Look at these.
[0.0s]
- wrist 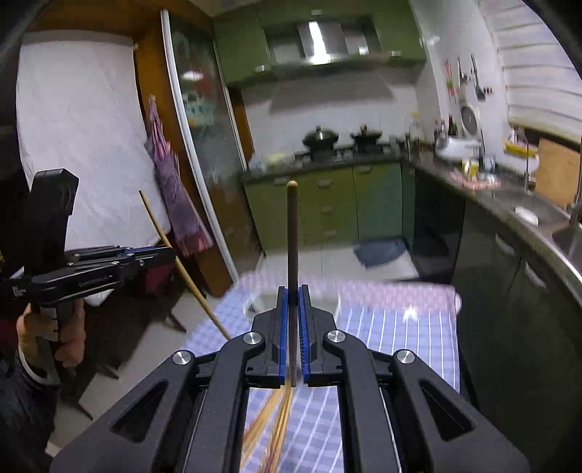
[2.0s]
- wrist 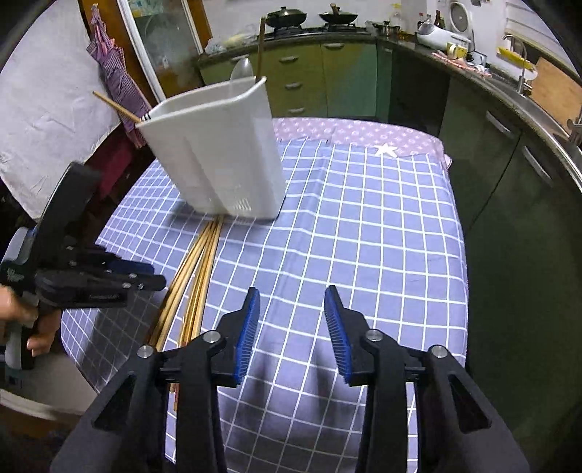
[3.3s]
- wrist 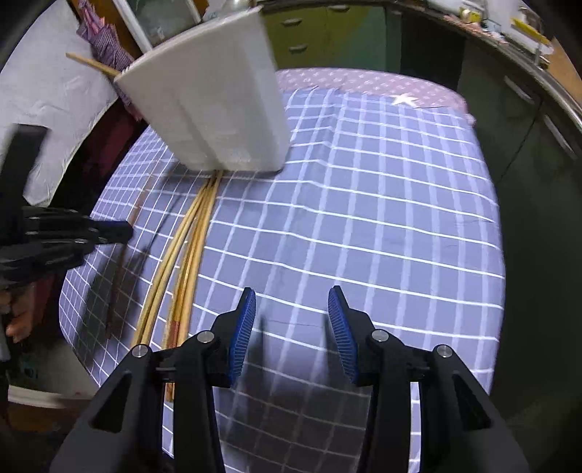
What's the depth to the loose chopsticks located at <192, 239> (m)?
0.21 m

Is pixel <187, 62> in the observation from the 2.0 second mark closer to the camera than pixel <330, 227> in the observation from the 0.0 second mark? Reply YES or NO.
YES

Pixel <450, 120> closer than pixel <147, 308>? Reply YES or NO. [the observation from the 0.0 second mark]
YES

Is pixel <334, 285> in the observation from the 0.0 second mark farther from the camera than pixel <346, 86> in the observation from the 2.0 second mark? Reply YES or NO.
NO

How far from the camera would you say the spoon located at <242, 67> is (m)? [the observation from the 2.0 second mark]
0.17 m

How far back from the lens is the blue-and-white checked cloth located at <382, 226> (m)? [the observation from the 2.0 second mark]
0.25 m

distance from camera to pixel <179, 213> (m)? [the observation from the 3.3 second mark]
0.24 m

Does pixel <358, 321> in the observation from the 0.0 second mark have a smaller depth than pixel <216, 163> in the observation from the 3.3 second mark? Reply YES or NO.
NO

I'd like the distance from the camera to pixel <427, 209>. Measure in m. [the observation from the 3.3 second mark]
0.18 m

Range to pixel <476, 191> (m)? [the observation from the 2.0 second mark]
0.57 m

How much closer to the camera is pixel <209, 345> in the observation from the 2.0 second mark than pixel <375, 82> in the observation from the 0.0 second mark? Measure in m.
1.60 m

